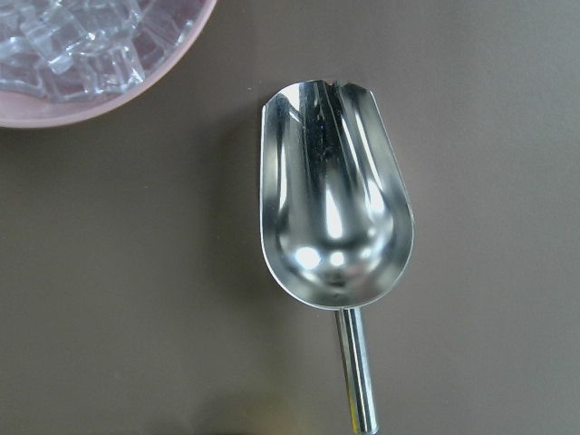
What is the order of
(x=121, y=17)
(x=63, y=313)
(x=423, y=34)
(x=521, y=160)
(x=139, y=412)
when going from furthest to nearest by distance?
(x=139, y=412) → (x=63, y=313) → (x=521, y=160) → (x=423, y=34) → (x=121, y=17)

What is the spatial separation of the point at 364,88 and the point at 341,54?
0.100 feet

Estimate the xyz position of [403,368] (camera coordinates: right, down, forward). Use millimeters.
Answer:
(92, 124, 342)

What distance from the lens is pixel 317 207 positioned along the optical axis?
27.7cm

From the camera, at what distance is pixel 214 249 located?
307 millimetres

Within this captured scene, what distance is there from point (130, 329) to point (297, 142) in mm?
193

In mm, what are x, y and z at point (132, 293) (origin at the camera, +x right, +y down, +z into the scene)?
(-119, 58, 315)

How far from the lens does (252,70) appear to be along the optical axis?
0.898 feet

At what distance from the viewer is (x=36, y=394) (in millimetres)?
337

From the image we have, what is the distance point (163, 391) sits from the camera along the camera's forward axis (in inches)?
13.39

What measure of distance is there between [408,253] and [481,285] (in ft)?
0.320

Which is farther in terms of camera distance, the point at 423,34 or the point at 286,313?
the point at 286,313

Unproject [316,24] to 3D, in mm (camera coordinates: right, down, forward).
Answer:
(16, -122, 268)

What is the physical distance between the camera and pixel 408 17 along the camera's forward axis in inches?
10.57

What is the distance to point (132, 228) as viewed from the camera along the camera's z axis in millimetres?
301

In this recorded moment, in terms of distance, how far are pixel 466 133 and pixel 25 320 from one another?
13.86 inches

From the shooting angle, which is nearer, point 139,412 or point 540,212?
point 540,212

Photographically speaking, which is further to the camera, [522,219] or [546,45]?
[522,219]

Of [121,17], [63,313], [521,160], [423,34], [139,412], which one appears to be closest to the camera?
[121,17]

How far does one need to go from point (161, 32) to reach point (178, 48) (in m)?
0.027

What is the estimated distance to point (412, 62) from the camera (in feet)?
0.905

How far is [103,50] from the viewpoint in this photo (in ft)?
0.659

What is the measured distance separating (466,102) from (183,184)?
7.95 inches
